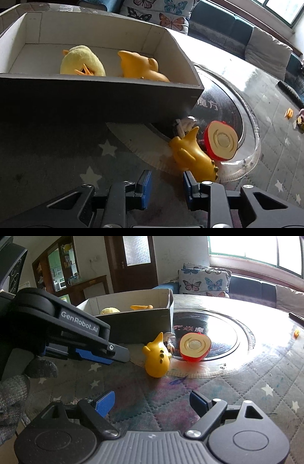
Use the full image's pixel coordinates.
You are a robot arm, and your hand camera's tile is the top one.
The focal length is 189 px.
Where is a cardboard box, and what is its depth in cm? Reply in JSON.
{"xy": [85, 101], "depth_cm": 18.3}
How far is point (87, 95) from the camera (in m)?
0.177
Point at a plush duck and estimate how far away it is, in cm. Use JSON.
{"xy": [81, 64], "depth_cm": 20.0}
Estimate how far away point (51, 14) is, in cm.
23.2
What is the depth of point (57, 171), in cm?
16.5
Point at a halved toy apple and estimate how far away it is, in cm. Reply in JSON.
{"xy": [220, 140], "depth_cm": 25.3}
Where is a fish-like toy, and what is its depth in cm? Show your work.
Position in the image: (192, 154)
Endpoints: (178, 166), (205, 153)
Span in the image = sqrt((205 - 178)**2 + (166 - 153)**2) = 30 px
Physical span ~ 3.4 cm
Depth = focal length * physical span / span in the image = 189 * 3.4 / 30 = 21.4 cm
